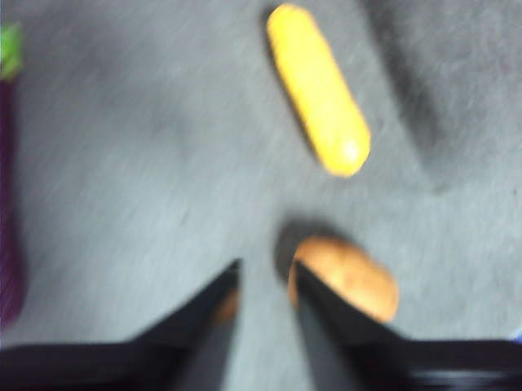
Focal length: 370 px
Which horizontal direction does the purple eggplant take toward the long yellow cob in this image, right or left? Right.
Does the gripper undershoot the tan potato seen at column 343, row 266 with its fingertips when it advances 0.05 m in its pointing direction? Yes.
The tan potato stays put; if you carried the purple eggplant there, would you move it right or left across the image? Right.
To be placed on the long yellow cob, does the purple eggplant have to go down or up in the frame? Up.
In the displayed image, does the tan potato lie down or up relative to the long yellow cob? Down.
